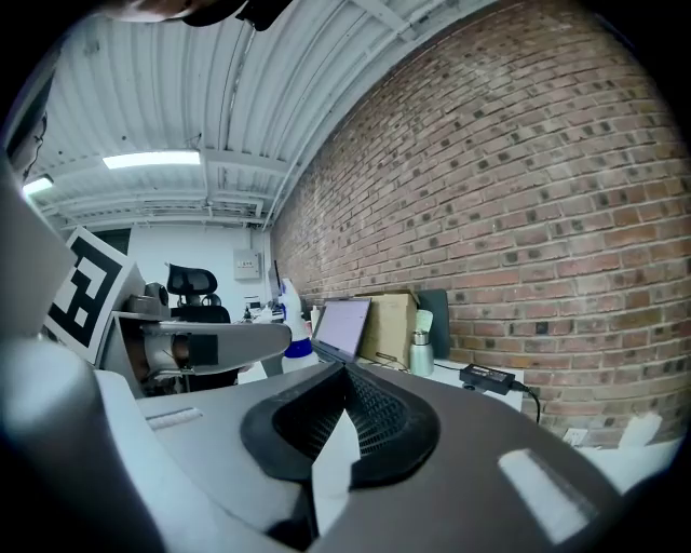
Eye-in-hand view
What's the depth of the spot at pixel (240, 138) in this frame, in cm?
128.4 cm.

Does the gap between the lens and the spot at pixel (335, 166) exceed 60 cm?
Yes.

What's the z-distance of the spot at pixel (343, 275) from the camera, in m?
1.087 m.

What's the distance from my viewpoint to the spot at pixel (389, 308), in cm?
53.5 cm.

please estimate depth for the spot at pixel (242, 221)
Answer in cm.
270.7 cm.

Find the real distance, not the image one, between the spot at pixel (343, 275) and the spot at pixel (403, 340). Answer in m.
0.682 m.

